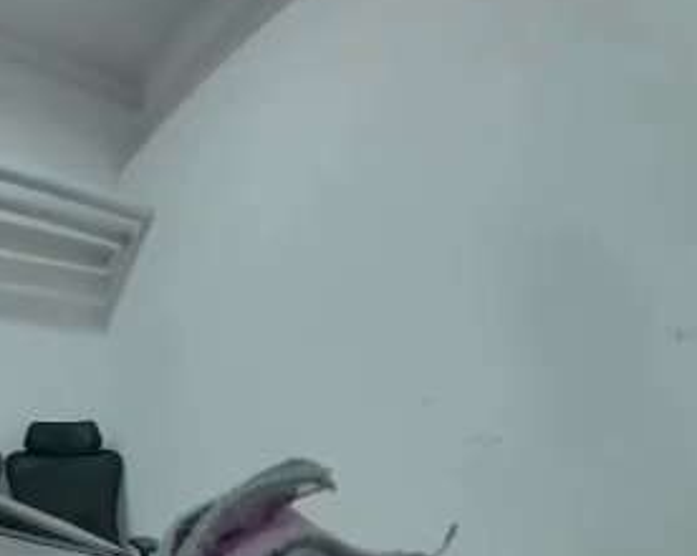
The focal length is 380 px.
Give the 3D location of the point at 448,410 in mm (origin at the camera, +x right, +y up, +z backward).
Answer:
(206, -247, -763)

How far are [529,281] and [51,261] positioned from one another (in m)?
1.942

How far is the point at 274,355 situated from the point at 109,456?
97.8 cm

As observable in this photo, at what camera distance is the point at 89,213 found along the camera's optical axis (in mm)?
1481

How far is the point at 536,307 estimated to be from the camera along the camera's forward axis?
0.751 metres

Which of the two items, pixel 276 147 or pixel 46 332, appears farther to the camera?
pixel 46 332

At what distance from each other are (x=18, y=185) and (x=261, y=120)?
37.42 inches

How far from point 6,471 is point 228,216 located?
4.457 feet

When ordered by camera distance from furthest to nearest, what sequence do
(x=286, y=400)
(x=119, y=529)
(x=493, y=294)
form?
1. (x=119, y=529)
2. (x=286, y=400)
3. (x=493, y=294)

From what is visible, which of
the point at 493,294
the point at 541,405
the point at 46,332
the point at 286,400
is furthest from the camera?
the point at 46,332

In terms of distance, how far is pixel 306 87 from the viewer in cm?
125.1

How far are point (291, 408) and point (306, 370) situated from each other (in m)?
0.107

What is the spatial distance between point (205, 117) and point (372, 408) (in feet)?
4.455

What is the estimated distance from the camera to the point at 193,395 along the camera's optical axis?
117.0cm

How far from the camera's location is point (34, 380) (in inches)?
50.01

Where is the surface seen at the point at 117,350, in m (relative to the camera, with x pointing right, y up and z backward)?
(-1.058, -0.294, -1.550)

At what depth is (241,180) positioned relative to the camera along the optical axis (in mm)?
1318

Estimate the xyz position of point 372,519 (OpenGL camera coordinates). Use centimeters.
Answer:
(8.4, -49.7, -74.0)

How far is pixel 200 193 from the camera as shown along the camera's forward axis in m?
1.440

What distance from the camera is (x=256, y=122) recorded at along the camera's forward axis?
1.354 meters

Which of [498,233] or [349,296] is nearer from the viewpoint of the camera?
[498,233]

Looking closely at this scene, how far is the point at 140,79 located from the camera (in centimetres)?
227.6

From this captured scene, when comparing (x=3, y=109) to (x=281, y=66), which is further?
(x=3, y=109)
